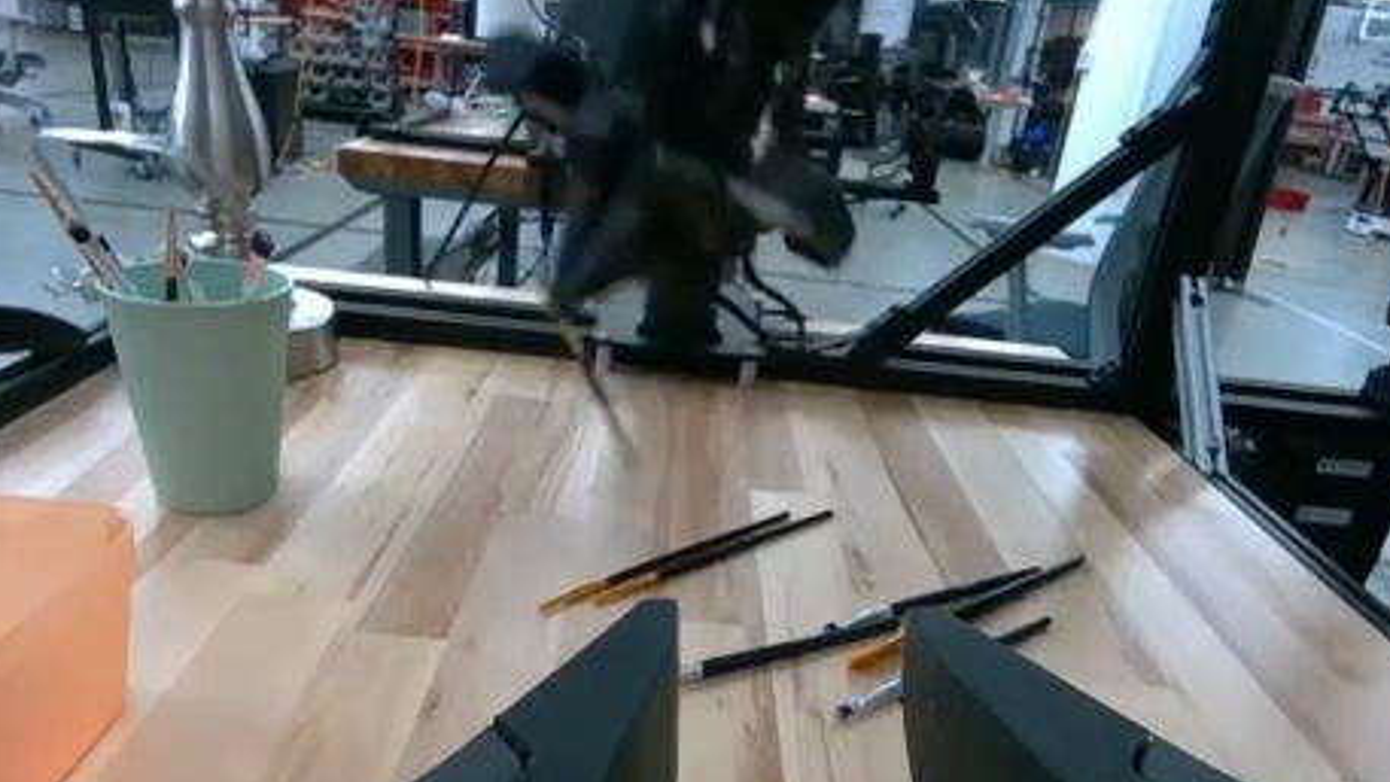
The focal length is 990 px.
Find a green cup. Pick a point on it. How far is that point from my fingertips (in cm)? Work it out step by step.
Where the fingertips would meet: pixel (803, 672), depth ≈ 11.0 cm
Green cup: pixel (202, 348), depth ≈ 43.4 cm
Forward = object depth - fingertip depth = 43.4 - 11.0 = 32.4 cm
Right of the fingertips ≈ -23.6 cm
Down from the fingertips ≈ -8.6 cm
Straight-line distance = √(forward² + right² + down²) = √(32.4² + (-23.6)² + (-8.6)²) = 41.0 cm
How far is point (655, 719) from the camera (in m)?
0.08
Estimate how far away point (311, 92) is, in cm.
397.0
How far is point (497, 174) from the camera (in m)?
1.88
